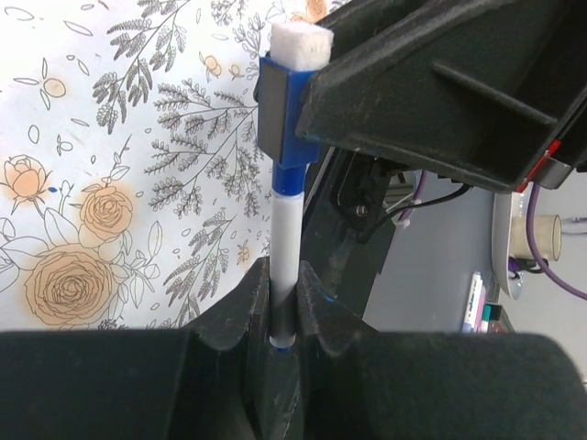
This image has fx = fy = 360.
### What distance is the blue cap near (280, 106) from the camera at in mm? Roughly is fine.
79 mm.

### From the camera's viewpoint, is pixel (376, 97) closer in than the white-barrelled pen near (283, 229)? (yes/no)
Yes.

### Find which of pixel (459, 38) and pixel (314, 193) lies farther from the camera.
Pixel (314, 193).

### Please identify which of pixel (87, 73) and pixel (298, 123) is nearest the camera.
Pixel (298, 123).

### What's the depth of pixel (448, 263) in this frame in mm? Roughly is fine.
535 mm.

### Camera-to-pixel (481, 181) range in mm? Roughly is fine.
108 mm.

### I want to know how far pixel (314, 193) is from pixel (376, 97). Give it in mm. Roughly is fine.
233 mm.

